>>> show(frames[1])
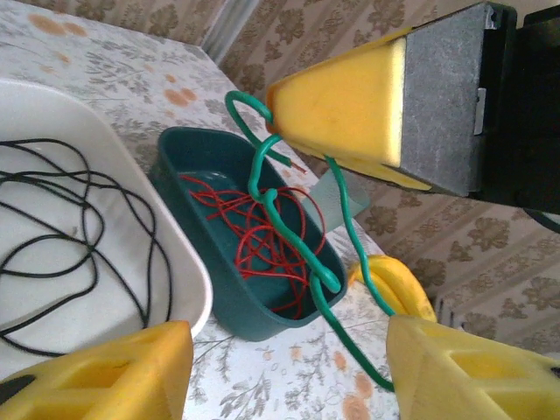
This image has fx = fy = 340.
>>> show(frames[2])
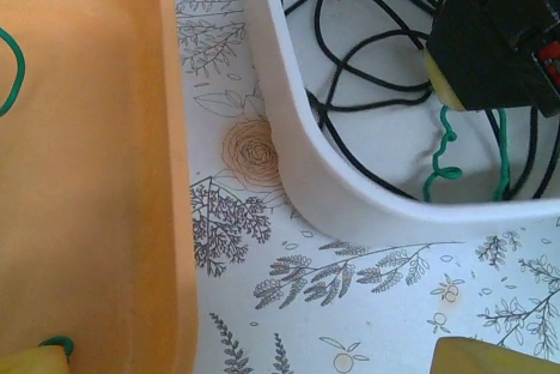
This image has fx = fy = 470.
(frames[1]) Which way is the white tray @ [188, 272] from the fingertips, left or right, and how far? Something like 7.6cm left.
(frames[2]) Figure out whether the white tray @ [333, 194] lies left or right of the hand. For the white tray @ [333, 194], it's right.
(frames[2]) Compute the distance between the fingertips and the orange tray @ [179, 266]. It measures 4.6cm.
